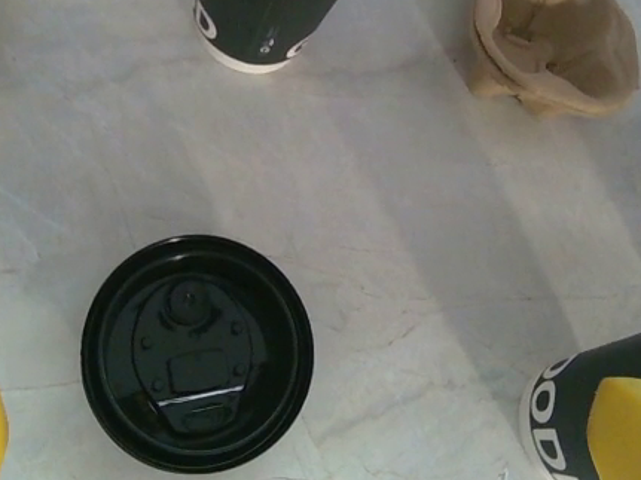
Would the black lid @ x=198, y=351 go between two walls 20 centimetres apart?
yes
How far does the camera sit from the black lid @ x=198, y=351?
238 millimetres
